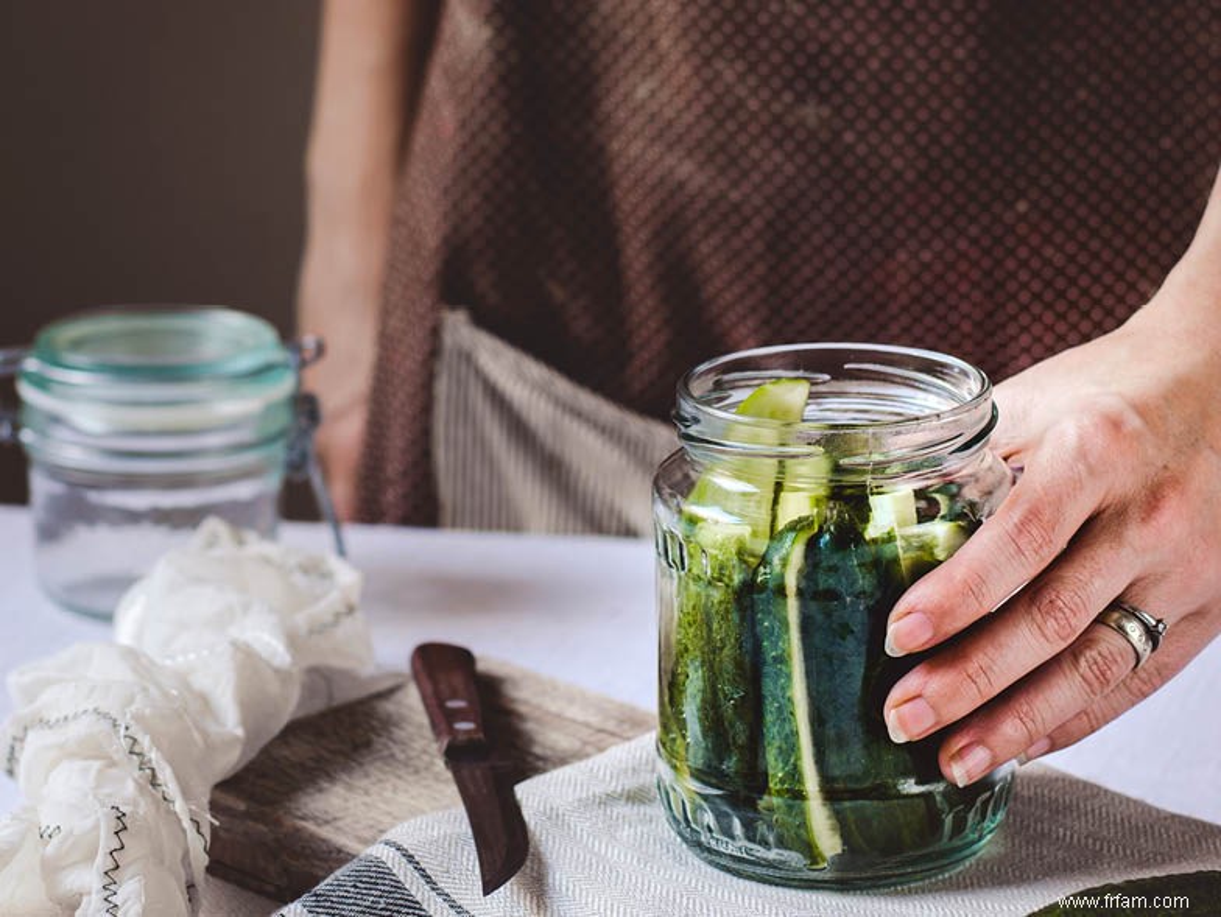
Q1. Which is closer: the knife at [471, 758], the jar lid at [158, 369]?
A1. The knife

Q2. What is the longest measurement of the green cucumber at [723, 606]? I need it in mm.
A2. 102 millimeters

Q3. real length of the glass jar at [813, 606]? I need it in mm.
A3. 139 millimeters

